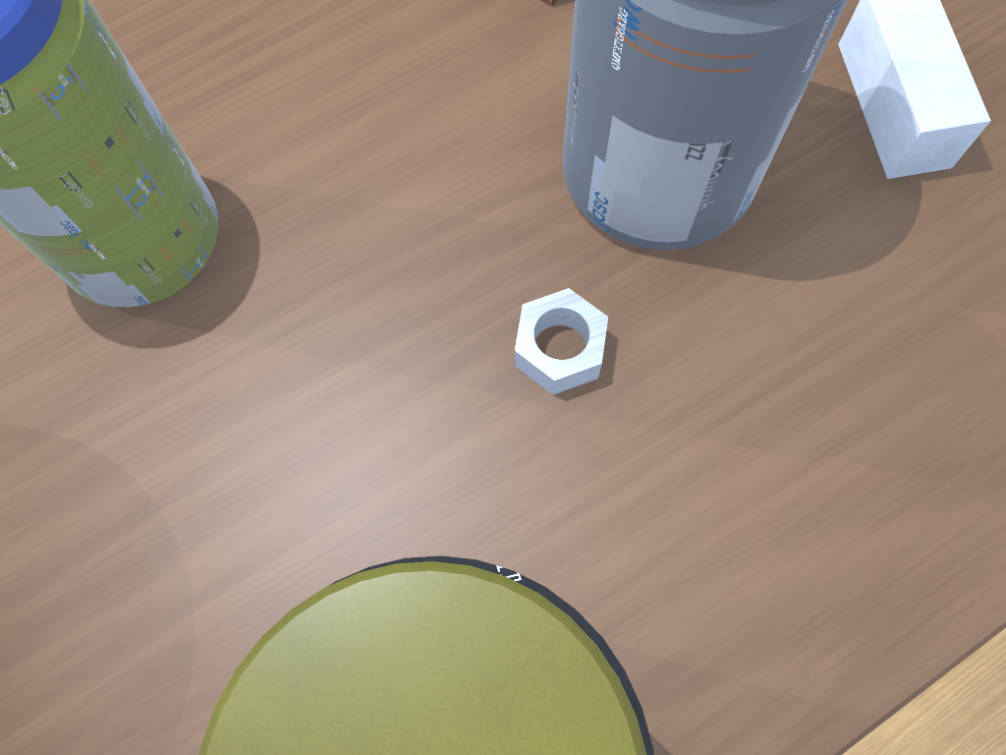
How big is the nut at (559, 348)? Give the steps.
Actual span ≈ 4.0 cm
Edge pixels: (552, 393), (569, 288)
Span in pixels = √((569 − 552)² + (393 − 288)²) = 106 px
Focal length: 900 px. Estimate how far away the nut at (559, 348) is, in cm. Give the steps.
Distance from the camera = focal length × actual span ÷ span in pixels = 900 × 4.0 ÷ 106 = 34.0 cm
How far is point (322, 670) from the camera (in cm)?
16.5
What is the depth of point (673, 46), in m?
0.245
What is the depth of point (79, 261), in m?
0.311
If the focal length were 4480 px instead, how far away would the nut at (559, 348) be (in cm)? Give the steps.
Distance from the camera = focal length × actual span ÷ span in pixels = 4480 × 4.0 ÷ 106 = 169.1 cm
